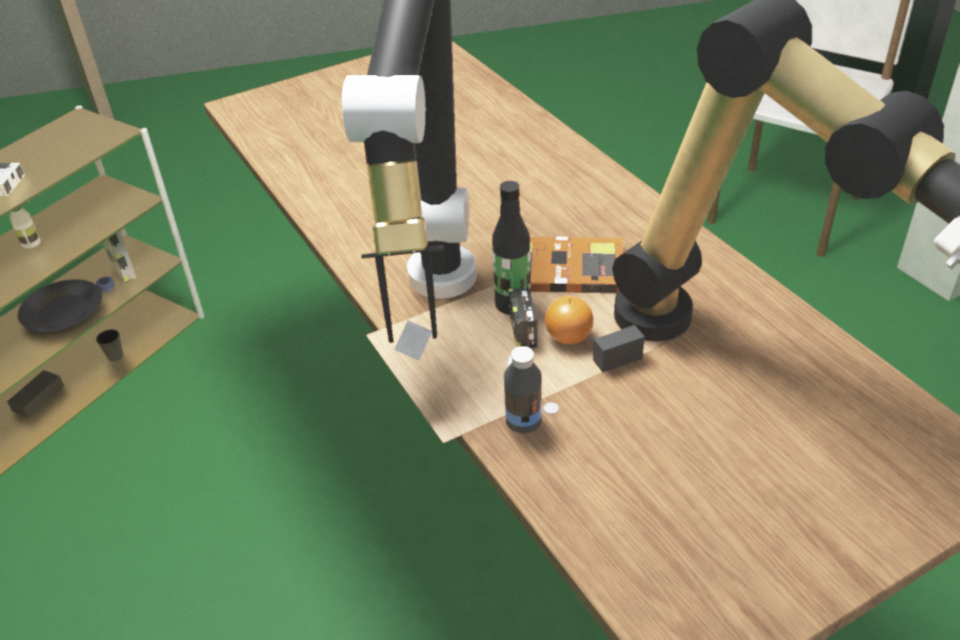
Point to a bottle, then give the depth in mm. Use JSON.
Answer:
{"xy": [523, 392], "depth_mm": 1316}

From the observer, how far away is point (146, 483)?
2.541 metres

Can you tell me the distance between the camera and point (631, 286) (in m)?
1.467

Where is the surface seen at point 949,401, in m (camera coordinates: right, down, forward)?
(1.291, 0.224, 2.635)

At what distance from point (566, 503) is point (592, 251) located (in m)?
0.529

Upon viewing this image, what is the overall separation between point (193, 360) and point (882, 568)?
219.8 centimetres

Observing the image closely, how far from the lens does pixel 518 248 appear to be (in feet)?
4.853

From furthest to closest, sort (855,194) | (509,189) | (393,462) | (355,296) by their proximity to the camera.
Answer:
1. (393,462)
2. (355,296)
3. (509,189)
4. (855,194)

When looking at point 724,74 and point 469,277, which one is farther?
point 469,277

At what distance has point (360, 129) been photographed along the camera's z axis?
1265 mm

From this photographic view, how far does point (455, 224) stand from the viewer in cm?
151.9

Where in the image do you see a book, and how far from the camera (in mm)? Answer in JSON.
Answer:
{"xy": [574, 264], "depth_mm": 1628}

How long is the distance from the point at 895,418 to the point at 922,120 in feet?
1.510

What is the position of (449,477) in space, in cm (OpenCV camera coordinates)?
(-8.0, 41.3, 251.1)

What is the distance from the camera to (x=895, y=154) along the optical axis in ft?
3.518

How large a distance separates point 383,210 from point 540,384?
0.321 meters

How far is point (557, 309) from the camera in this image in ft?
4.832

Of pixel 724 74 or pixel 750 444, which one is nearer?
pixel 724 74

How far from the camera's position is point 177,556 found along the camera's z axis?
2361 millimetres
